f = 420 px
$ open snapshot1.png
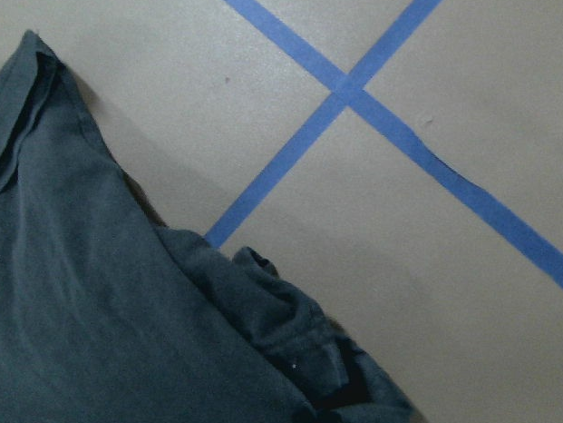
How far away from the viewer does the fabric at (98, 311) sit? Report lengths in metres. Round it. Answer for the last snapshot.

Approximately 0.22 m.

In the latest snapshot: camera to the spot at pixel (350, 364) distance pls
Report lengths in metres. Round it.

Approximately 0.18 m.

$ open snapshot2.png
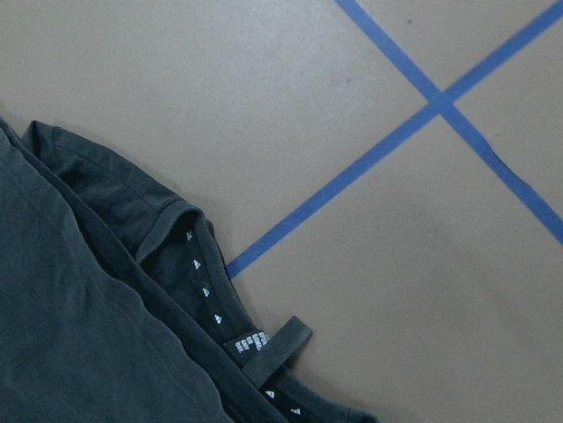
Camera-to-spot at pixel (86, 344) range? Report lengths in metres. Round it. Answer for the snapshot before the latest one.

Approximately 0.22 m.

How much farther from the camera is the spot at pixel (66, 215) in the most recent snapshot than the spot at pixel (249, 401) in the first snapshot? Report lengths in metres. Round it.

0.12 m.

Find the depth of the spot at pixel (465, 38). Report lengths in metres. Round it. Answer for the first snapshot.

Approximately 0.18 m.

